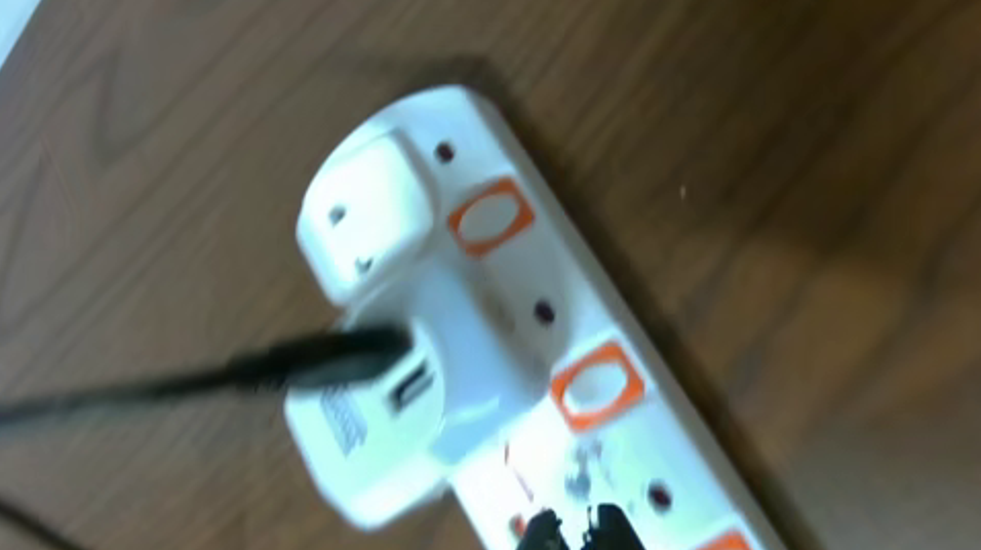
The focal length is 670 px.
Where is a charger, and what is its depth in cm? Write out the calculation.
Position in the image: (388, 431)
Opposite edges: (314, 478), (501, 302)
Span in the image = sqrt((501 - 314)^2 + (478 - 302)^2) = 257 px
Physical span ≈ 6.5 cm
Depth = focal length * physical span / span in the image = 670 * 6.5 / 257 = 16.9 cm
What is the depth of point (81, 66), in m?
0.306
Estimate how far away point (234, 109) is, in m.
0.260
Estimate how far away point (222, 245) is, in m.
0.265
